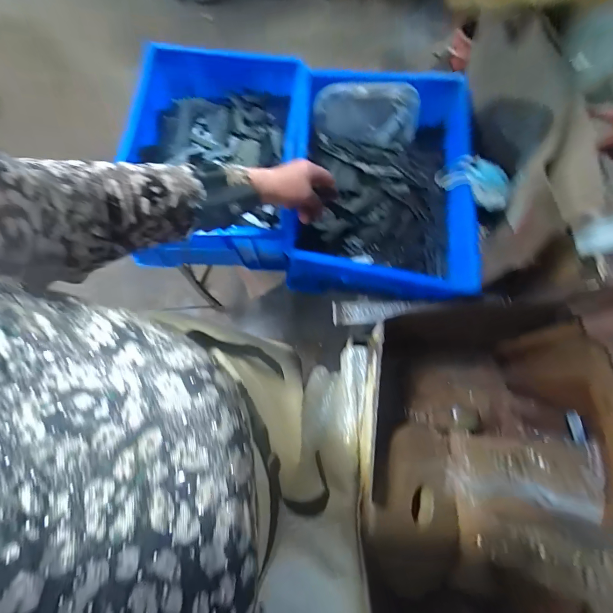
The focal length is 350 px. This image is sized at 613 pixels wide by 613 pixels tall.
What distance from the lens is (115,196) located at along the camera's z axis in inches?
12.89

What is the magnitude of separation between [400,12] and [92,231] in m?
2.074

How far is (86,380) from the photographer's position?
15.9cm

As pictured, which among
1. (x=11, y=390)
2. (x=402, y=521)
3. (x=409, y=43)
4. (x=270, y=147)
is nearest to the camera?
(x=11, y=390)

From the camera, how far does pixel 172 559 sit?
15.8 centimetres

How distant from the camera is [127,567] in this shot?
0.484 feet

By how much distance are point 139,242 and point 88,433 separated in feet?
0.855

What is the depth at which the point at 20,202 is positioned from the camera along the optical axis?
212 mm

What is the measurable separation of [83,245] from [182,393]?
0.616ft

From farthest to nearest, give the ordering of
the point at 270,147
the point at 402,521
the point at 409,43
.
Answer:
1. the point at 409,43
2. the point at 270,147
3. the point at 402,521

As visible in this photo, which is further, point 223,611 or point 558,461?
point 558,461

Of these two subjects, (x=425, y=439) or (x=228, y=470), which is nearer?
(x=228, y=470)

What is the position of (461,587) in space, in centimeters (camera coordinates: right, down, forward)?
(19.7, 35.7, 44.3)

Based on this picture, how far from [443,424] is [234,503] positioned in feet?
1.425

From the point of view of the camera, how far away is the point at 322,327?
1315 mm

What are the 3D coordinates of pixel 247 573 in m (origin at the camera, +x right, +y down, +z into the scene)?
(-0.031, 0.137, 0.180)

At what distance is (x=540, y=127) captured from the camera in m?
0.442

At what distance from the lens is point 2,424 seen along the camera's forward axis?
13.2 cm

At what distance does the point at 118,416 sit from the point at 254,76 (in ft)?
2.489

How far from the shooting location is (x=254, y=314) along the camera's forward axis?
125.4 cm

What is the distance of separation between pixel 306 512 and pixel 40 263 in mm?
293

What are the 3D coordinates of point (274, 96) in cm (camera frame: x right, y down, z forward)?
(-6.9, -45.3, 75.4)

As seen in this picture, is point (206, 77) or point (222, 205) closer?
point (222, 205)
